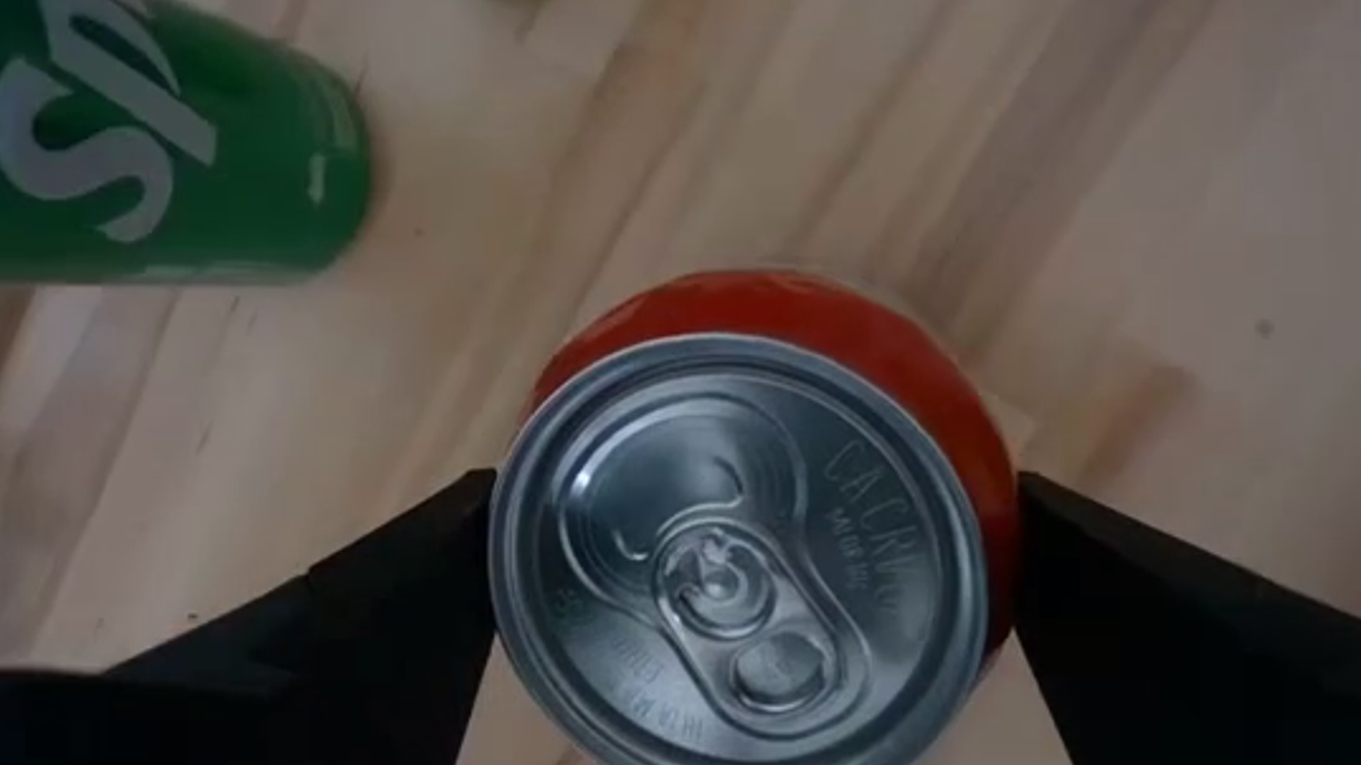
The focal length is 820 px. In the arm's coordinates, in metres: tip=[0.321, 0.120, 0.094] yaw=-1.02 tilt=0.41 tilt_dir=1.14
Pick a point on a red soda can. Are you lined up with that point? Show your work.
Red soda can: pixel (738, 568)
Where the gripper would land: (755, 515)
Gap right in the image ≈ 0.002 m
Gap up in the image ≈ -0.002 m
Image right, in the arm's axes = (cos(yaw), sin(yaw)) = (cos(-1.02), sin(-1.02)) = (0.523, -0.852)
Image up, in the arm's axes = (-sin(yaw), cos(yaw)) = (0.852, 0.523)
Move = gap right × image right + gap up × image up = 0.002 × (0.523, -0.852) + (-0.002) × (0.852, 0.523) = (-0.001, -0.003) m
New position = tip + move = (0.321, 0.120) + (-0.001, -0.003) = (0.320, 0.117) m
Length of the move = √((-0.001)² + (-0.003)²) = 0.003 m
Lined up (within 0.02 m)? 0.003 < 0.02, so yes
